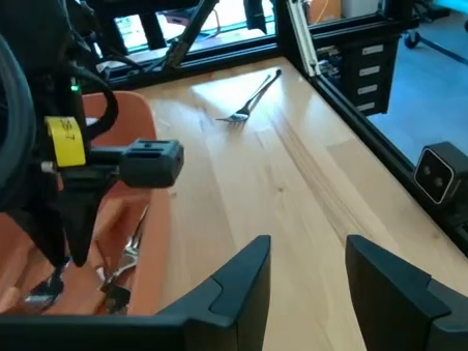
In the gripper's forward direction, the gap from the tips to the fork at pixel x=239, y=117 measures 15.7 inches.
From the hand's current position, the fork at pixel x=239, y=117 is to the left.
